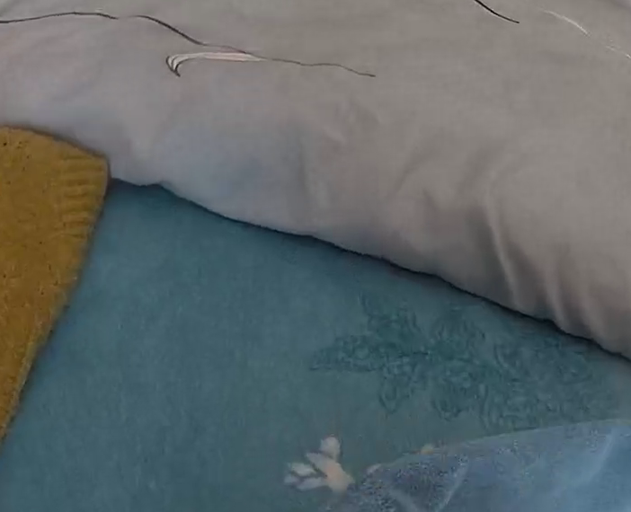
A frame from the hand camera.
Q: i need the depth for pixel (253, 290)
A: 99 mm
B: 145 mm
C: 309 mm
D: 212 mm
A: C
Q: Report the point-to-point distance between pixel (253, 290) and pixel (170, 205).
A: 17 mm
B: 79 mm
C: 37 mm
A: B
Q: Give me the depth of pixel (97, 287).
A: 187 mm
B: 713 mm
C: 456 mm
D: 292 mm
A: D
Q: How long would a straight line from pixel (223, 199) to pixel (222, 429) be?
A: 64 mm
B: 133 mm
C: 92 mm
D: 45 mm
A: B
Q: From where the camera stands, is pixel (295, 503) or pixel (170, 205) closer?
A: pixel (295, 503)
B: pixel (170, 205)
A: A
